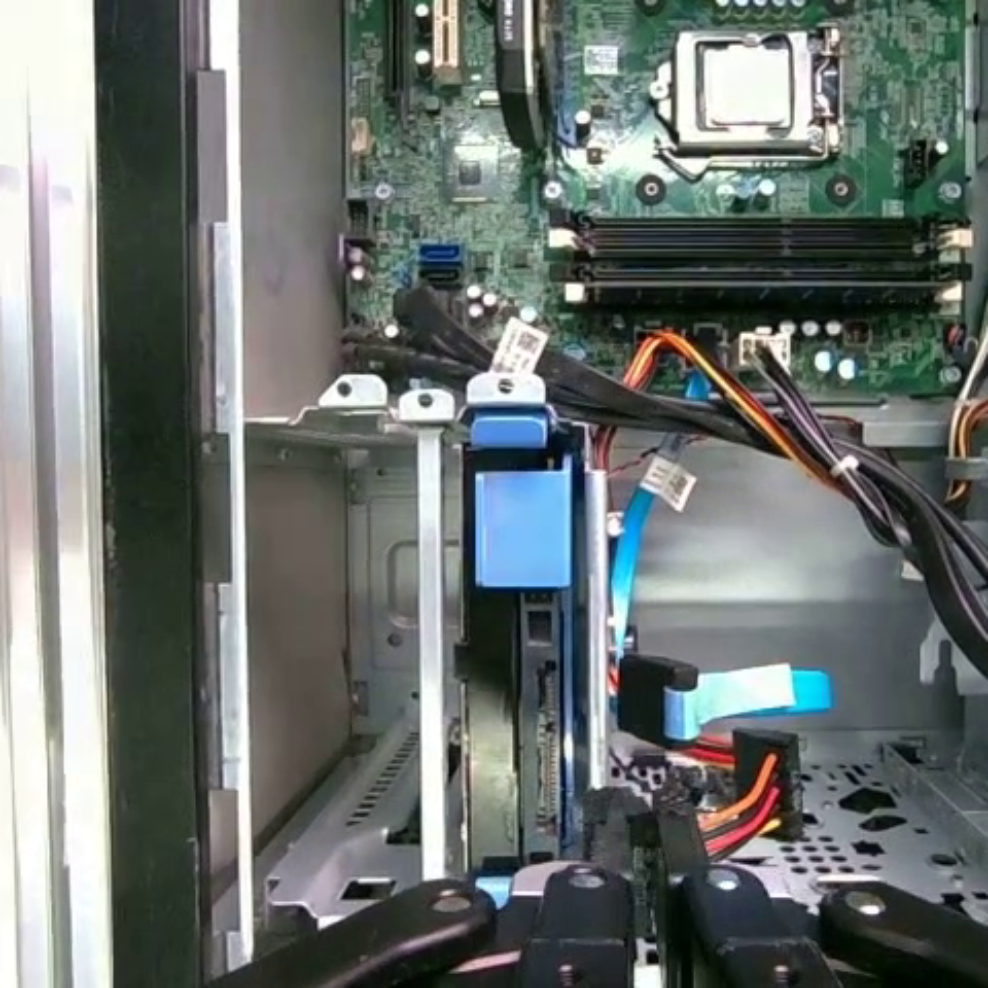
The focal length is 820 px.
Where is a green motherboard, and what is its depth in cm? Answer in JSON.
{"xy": [437, 173], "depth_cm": 31.9}
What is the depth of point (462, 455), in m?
0.186
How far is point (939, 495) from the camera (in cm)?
33.2
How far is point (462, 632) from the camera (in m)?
0.189
